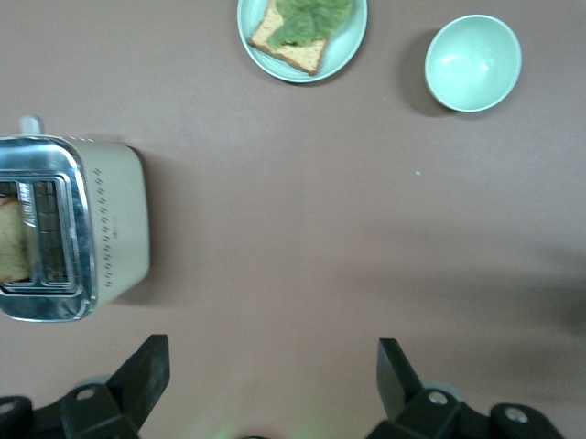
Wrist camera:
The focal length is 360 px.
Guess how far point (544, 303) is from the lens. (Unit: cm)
about 62.0cm
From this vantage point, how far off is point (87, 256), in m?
about 0.467m
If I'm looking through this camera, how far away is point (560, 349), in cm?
about 63.2cm
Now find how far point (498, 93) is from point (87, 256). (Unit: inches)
about 25.0in
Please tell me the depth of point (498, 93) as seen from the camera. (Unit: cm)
about 53.3cm
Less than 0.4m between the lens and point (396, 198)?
no
